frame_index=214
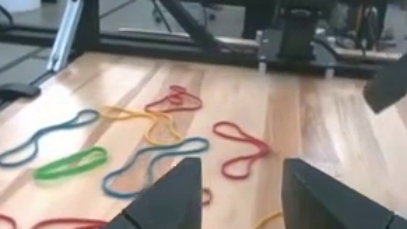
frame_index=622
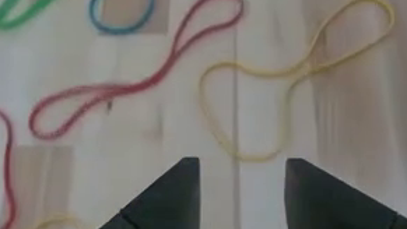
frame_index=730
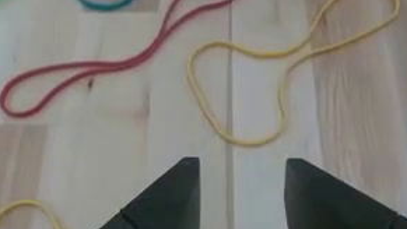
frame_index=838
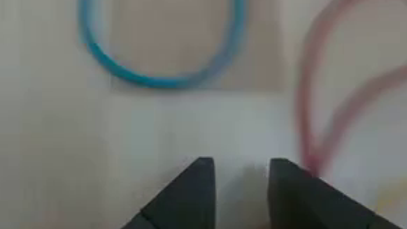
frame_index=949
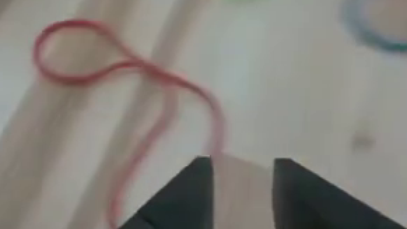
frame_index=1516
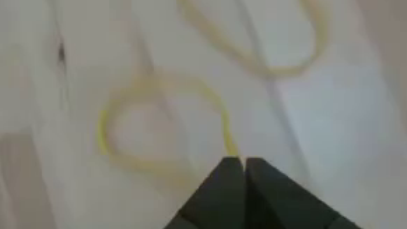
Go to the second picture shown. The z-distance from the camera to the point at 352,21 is 285 mm.
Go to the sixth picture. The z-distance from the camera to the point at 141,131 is 176 mm.
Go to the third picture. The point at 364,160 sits 226 mm from the camera.
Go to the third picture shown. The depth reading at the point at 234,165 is 227 mm.
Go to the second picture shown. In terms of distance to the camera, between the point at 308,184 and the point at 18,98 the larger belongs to the point at 18,98.
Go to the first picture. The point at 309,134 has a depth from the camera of 541 mm.
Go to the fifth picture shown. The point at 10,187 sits 180 mm from the camera.
